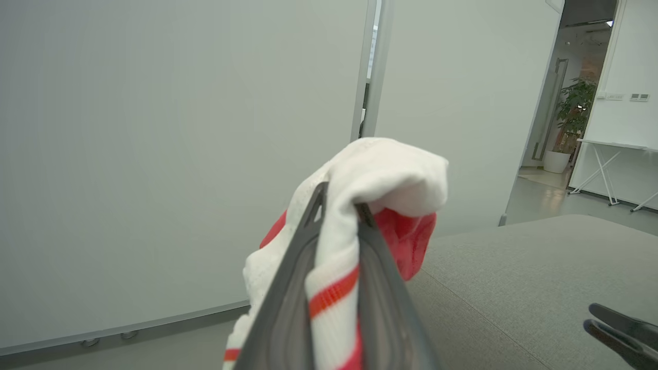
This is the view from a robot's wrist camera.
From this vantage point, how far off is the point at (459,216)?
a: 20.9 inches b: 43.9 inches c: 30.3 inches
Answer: b
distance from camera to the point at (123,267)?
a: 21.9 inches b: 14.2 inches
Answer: a
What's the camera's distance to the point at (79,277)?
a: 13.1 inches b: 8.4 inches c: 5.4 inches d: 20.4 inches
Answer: d
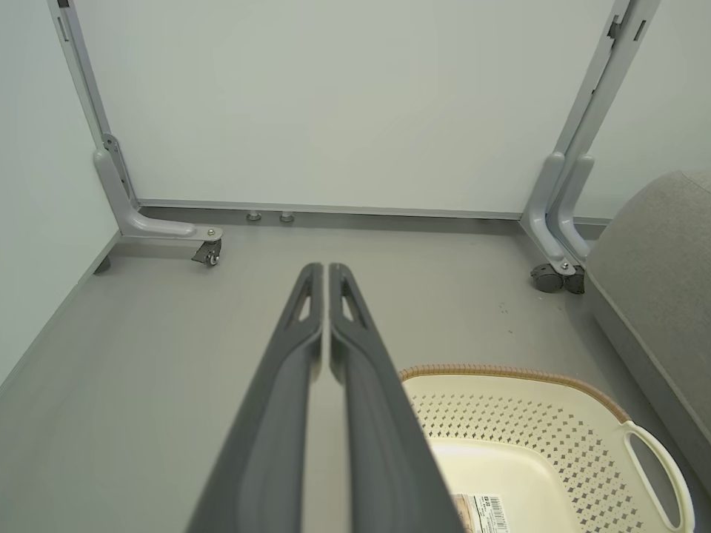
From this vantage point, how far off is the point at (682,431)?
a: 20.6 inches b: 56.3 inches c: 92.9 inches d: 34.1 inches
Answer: a
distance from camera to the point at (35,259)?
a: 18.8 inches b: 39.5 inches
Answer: a
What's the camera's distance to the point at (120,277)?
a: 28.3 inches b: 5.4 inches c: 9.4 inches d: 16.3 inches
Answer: a
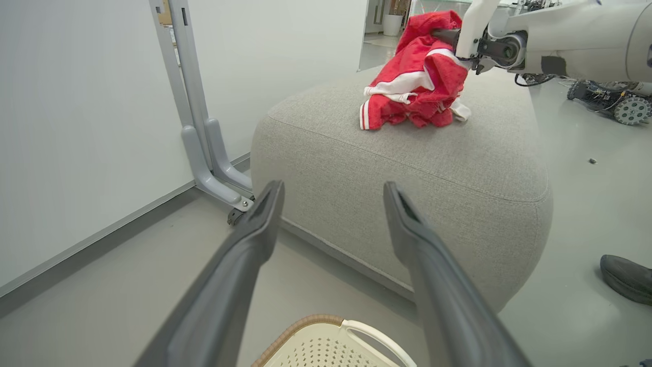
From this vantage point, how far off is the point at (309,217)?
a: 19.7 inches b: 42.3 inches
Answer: a
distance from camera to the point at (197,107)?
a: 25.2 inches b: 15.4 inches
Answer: a
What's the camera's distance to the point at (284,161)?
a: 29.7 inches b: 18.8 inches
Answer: b
